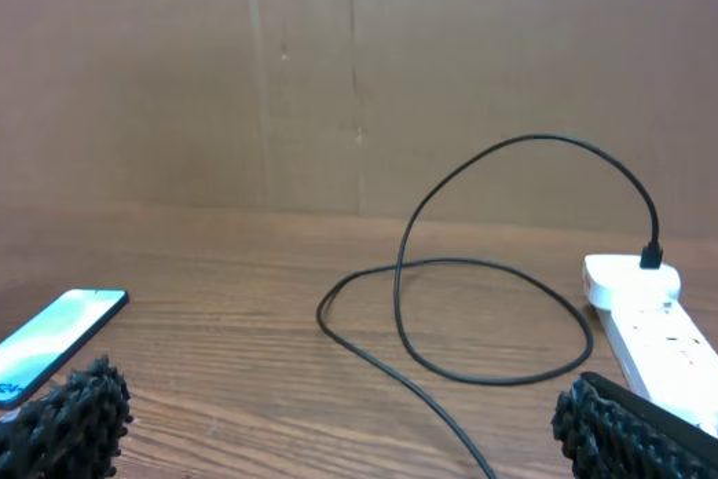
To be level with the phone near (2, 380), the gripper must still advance 20.6 cm.
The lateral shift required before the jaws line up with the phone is 29.2 cm left.
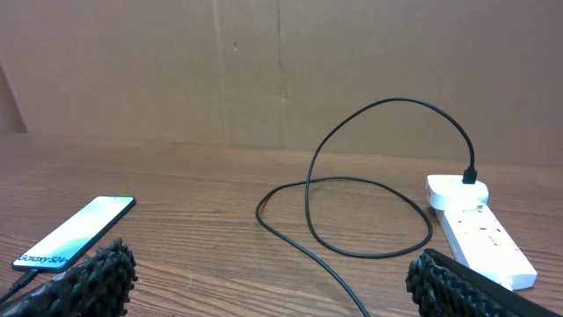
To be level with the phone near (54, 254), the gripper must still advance 20.5 cm.
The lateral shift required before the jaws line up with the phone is 29.2 cm left.
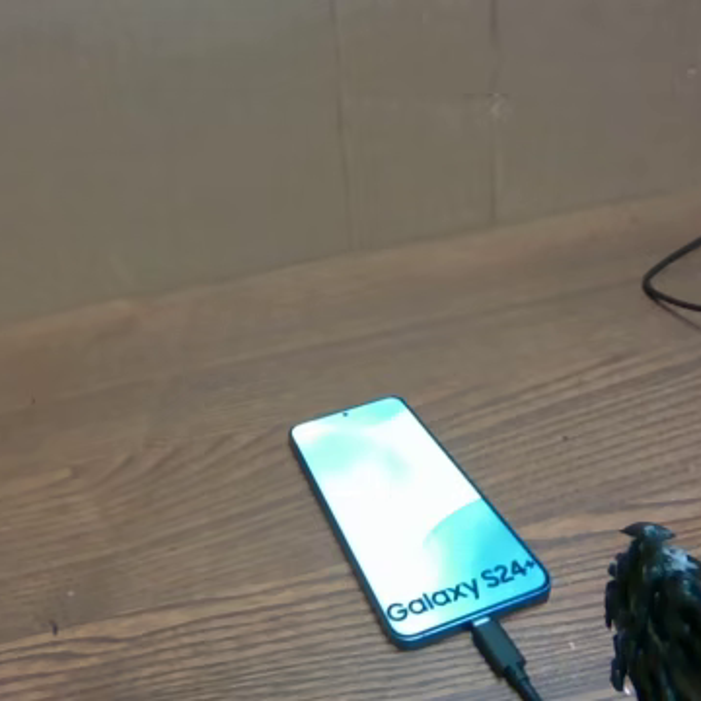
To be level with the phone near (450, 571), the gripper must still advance 14.0 cm.
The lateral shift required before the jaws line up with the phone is 8.2 cm right.
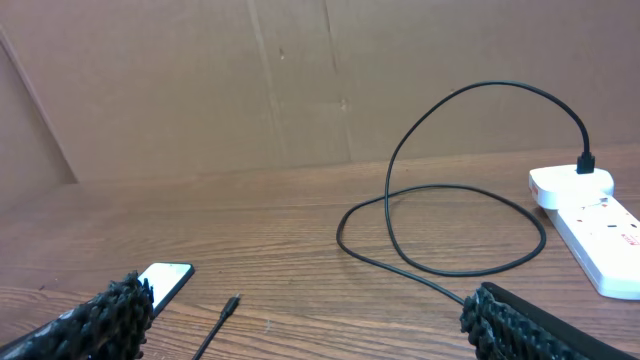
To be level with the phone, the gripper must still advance 26.2 cm.
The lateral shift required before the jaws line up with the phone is 20.0 cm left.
